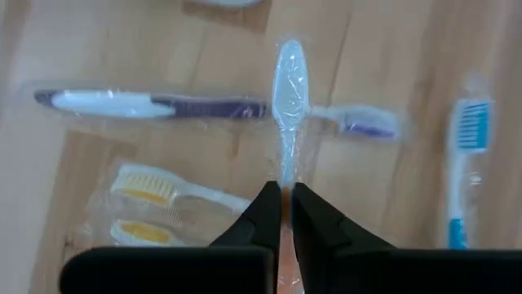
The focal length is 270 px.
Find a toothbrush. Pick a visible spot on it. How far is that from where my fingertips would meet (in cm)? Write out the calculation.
Where the fingertips would meet: at (286, 193), depth ≈ 10.9 cm
Toothbrush: at (106, 103), depth ≈ 13.6 cm
Ahead = object depth − fingertip depth = 13.6 − 10.9 = 2.7 cm
Right of the fingertips ≈ -9.0 cm
Down from the fingertips ≈ -4.2 cm
Distance = √(ahead² + right² + down²) = √(2.7² + (-9.0)² + (-4.2)²) = 10.3 cm
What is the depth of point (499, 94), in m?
0.15
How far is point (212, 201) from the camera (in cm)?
14.1
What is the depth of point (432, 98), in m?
0.15
